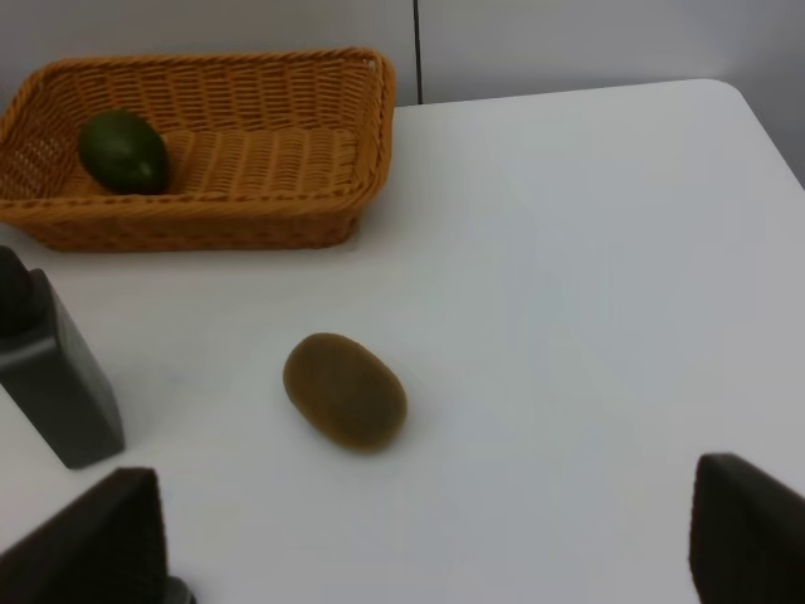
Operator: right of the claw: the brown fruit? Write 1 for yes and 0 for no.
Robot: 0
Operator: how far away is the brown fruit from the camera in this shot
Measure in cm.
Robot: Around 42.5 centimetres.
